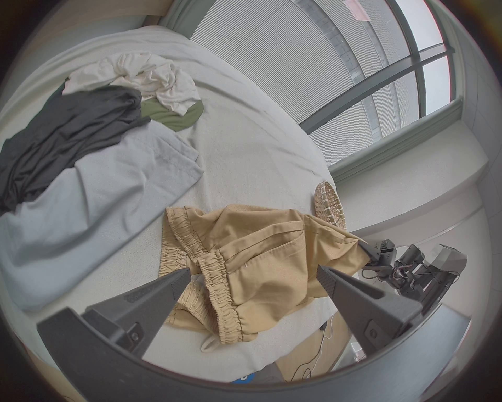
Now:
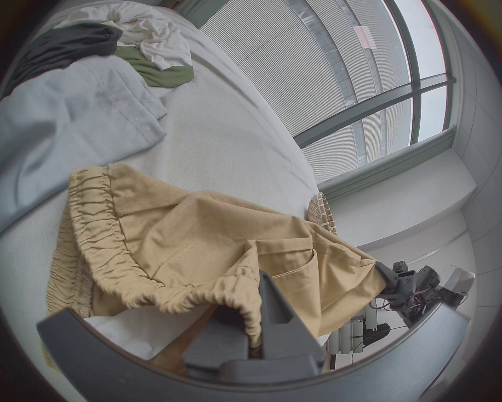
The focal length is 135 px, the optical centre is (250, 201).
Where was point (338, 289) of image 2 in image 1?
[325, 258]
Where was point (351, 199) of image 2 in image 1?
[364, 178]
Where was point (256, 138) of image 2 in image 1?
[262, 145]
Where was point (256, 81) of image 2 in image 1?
[255, 77]
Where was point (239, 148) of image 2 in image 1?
[249, 160]
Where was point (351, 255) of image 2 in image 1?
[335, 235]
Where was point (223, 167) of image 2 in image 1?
[241, 180]
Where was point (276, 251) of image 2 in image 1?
[277, 232]
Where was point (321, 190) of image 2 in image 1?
[333, 171]
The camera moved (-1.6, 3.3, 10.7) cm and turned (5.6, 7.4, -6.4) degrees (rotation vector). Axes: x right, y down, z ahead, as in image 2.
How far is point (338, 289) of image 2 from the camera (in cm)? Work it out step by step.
Same point in image 1: (325, 258)
Lens distortion: too large to triangulate
Depth ≈ 14.7 cm
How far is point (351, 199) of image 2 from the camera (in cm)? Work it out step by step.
Same point in image 1: (364, 178)
Lens distortion: too large to triangulate
Depth ≈ 168.8 cm
